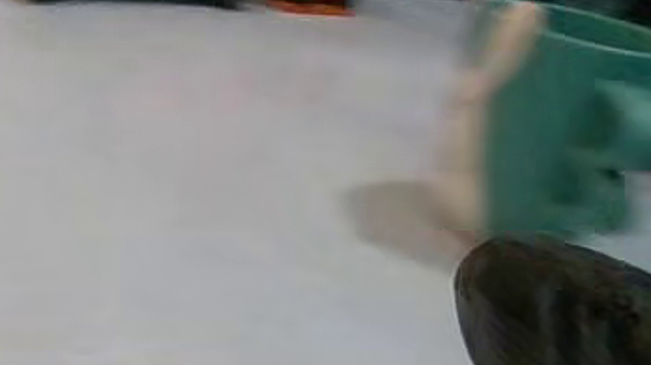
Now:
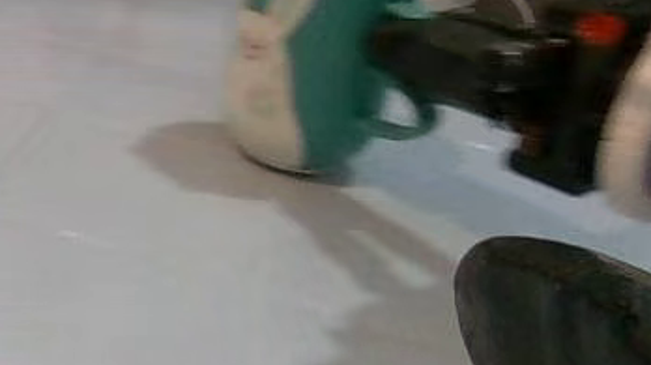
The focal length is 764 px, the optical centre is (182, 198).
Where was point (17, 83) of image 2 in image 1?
[228, 112]
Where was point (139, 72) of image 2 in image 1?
[345, 110]
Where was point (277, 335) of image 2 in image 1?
out of view
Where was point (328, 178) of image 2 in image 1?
hidden
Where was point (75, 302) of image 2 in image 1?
[278, 332]
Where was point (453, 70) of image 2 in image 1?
moved
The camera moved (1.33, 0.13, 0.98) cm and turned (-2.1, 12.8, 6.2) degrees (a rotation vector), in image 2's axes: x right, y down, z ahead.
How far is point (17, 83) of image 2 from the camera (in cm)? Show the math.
In image 1: (228, 112)
Lens distortion: small
Corrected for the turn = (228, 112) rotated by (2.1, -12.8, -6.2) degrees = (45, 87)
Parallax in x = 45 − 17 = 28 px
Pixels from centre = 45 − 182 = -137 px
Depth = (focal length × move right − pixels from centre × move ahead) / parallax = (764 × 1.33 − (-137) × 0.98) / 28 = (1016.12 − (-134.26)) / 28 = 1150.38 / 28 = 41.1 cm
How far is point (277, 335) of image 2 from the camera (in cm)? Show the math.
In image 1: out of view, so can't triangulate
Depth ≈ 24.2 cm
